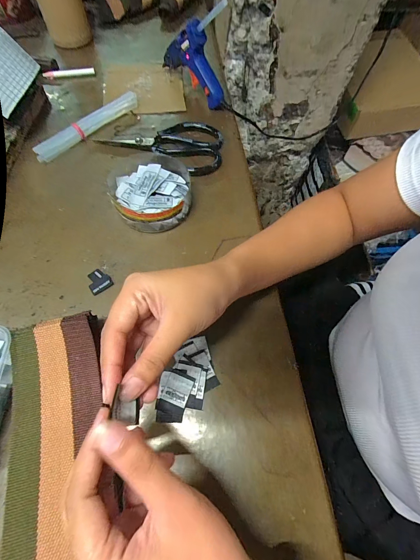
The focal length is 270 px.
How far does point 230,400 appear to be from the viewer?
25.2cm

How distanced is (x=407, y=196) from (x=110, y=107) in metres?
0.416

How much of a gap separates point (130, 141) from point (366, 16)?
14.90 inches

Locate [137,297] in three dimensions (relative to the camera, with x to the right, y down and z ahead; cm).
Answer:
(-5.0, 1.2, 18.4)

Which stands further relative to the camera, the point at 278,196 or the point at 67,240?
the point at 278,196

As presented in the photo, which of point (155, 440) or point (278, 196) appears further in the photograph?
point (278, 196)

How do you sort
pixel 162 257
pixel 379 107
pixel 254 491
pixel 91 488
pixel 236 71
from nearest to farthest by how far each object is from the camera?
pixel 91 488 → pixel 254 491 → pixel 162 257 → pixel 236 71 → pixel 379 107

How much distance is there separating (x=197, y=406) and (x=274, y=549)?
116 mm

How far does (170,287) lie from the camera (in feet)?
0.628

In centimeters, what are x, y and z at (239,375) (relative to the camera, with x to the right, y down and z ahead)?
(2.9, 9.3, 26.2)

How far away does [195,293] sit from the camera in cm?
19.4

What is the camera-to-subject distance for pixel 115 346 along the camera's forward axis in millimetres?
172

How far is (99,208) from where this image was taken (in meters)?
0.346

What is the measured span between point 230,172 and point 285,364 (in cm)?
27.2

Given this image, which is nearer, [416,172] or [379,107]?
[416,172]

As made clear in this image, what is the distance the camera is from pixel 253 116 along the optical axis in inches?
20.16

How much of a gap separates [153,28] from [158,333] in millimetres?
695

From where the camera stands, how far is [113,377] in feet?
0.544

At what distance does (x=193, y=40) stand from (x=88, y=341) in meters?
0.438

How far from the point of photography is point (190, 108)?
1.430 ft

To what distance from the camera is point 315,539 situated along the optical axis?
0.209 m

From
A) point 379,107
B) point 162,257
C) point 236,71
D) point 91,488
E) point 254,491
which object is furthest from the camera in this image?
point 379,107

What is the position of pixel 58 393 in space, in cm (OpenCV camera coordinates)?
(-13.1, 9.8, 23.0)
